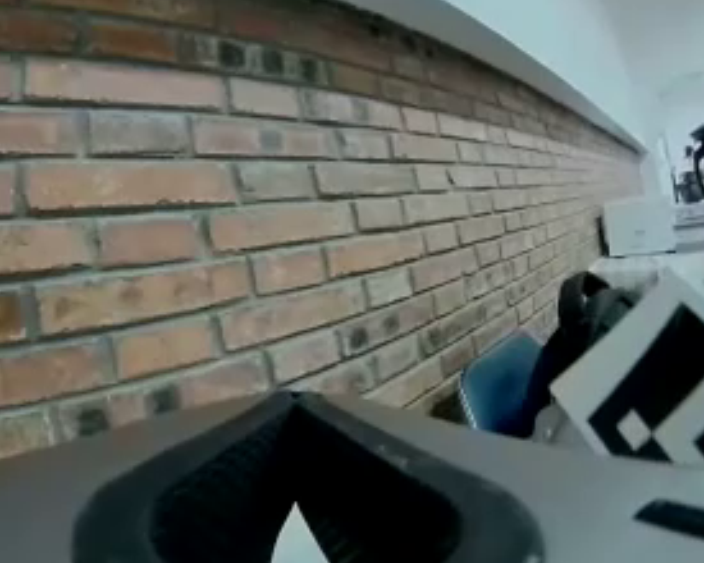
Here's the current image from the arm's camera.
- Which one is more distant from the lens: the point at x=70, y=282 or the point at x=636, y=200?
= point at x=636, y=200
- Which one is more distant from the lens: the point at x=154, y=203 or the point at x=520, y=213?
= point at x=520, y=213
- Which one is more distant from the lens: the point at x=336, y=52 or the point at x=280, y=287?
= point at x=336, y=52
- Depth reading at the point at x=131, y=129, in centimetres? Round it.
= 35
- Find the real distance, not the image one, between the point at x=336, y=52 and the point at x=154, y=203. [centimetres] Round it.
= 40
